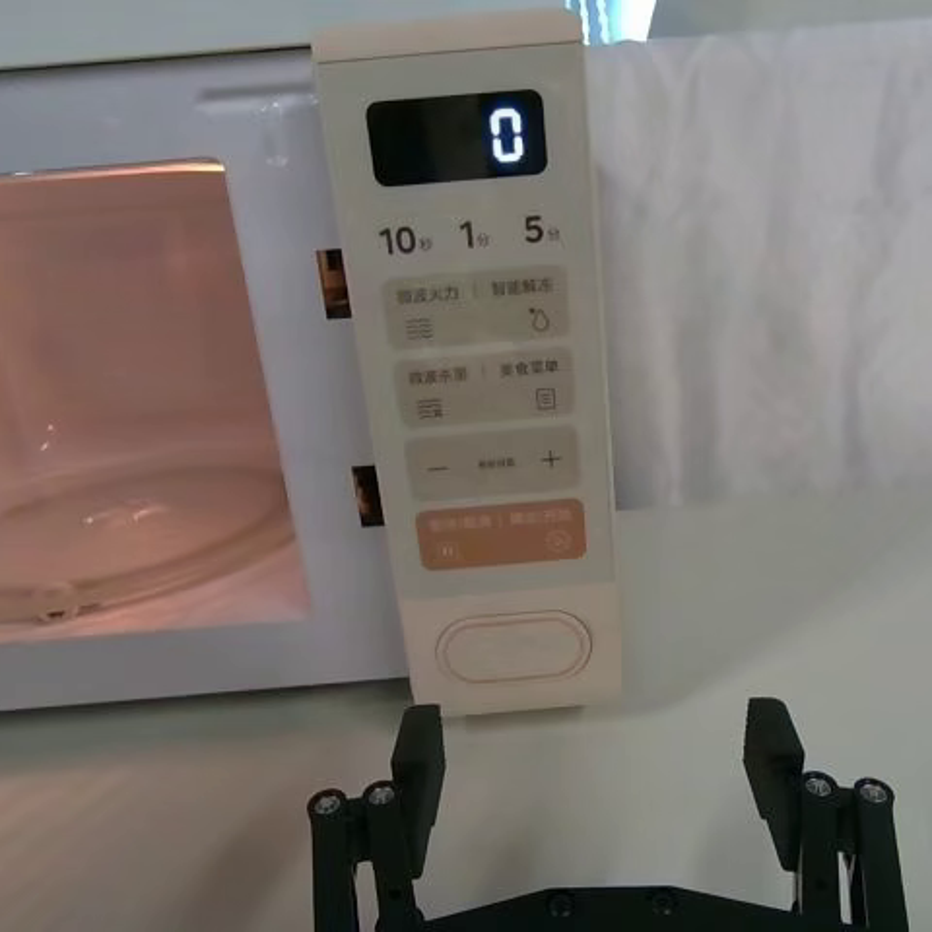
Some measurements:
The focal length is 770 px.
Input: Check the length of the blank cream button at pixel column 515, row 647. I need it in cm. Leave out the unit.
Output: 6
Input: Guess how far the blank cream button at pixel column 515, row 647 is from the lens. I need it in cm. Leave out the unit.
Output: 28
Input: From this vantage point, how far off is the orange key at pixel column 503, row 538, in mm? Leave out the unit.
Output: 268
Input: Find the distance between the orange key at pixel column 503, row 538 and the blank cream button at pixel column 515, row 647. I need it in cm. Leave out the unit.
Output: 4
